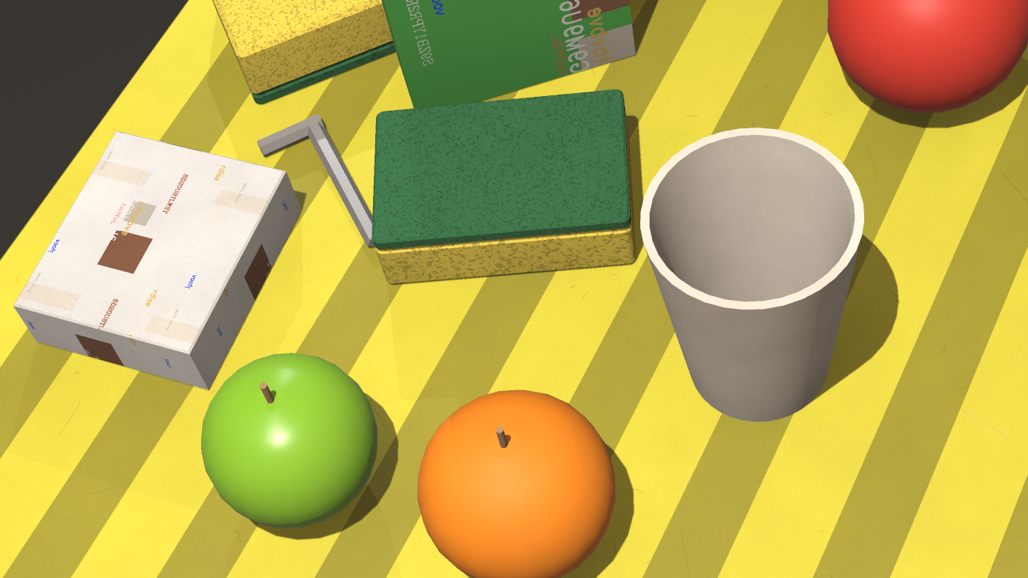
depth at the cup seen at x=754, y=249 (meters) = 0.68
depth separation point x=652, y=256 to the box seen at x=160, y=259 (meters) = 0.11
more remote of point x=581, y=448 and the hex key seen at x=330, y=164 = hex key seen at x=330, y=164
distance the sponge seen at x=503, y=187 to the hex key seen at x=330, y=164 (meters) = 0.08
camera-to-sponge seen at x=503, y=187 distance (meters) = 0.71
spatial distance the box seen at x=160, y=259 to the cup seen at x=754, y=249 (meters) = 0.22
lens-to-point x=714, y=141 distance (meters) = 0.63
